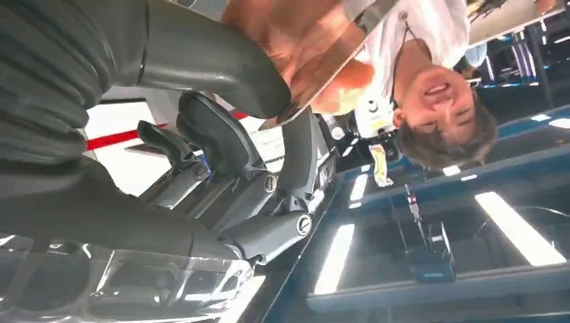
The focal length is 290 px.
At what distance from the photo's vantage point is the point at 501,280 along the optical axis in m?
1.922

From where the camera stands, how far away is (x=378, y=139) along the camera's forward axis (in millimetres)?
2067

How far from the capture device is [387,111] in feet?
6.353

